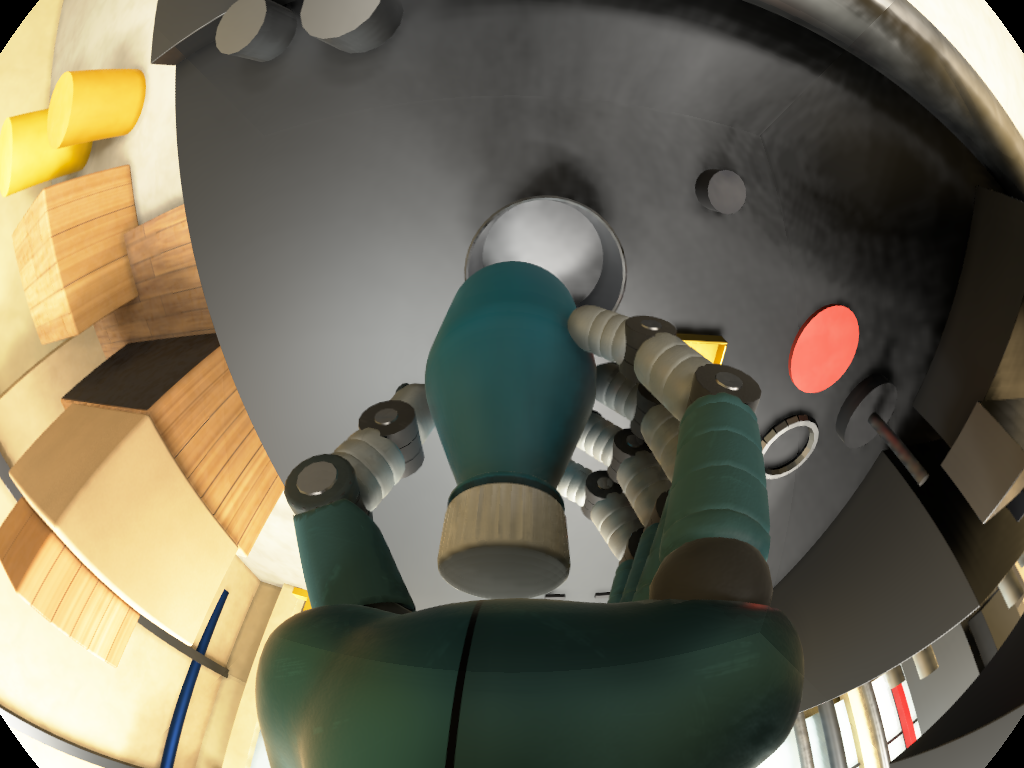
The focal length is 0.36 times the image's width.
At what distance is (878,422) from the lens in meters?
0.33

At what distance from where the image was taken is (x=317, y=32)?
0.15 meters

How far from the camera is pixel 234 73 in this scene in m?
0.19

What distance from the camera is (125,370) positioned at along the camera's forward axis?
1.00 metres

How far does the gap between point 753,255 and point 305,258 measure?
434 mm

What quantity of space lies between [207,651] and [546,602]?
13.857 feet

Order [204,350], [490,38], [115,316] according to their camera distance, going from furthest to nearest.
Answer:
[115,316]
[204,350]
[490,38]

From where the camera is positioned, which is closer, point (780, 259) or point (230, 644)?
point (780, 259)

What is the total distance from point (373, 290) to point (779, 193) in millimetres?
401

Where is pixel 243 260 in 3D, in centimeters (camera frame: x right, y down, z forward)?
(-28.7, -13.2, 30.4)

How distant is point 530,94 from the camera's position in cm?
22.7

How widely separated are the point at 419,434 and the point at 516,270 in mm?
81

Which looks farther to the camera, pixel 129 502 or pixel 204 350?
pixel 204 350

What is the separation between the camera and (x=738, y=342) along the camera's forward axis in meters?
0.34

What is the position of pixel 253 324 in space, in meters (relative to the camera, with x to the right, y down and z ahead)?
(-0.296, -0.068, 0.345)

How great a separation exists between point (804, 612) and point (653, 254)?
88.6 cm

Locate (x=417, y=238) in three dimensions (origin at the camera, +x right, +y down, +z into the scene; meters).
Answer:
(-0.083, -0.127, 0.297)

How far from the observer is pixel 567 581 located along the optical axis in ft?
1.98

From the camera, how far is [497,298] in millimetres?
125

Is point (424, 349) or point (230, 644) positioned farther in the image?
point (230, 644)

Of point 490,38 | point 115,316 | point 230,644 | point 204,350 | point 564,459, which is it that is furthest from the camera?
point 230,644

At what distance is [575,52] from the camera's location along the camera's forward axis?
0.20 m
